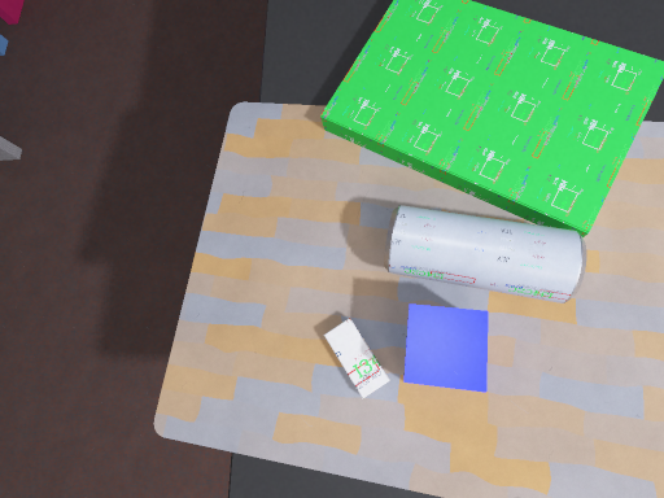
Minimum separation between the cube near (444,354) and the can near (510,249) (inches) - 0.8 in
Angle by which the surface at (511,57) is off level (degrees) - 0 degrees
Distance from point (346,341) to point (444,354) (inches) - 3.1 in
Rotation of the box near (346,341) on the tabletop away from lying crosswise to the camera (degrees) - 58 degrees
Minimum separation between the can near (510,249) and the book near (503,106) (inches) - 0.3 in
